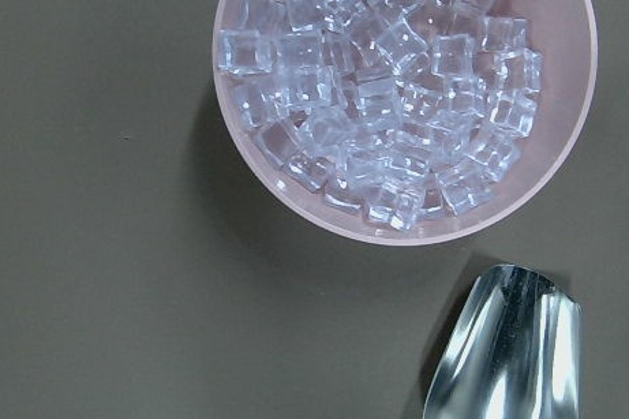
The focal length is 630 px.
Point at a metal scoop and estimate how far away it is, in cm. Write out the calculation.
Position in the image: (502, 404)
Endpoints: (429, 393), (578, 396)
Apparent size = sqrt((578 - 429)^2 + (396 - 393)^2) = 149 px
Physical size: about 9.5 cm
Depth = focal length * physical size / apparent size = 630 * 9.5 / 149 = 40.2 cm
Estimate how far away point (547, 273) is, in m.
0.427
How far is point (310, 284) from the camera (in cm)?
42.5
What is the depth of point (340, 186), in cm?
35.5
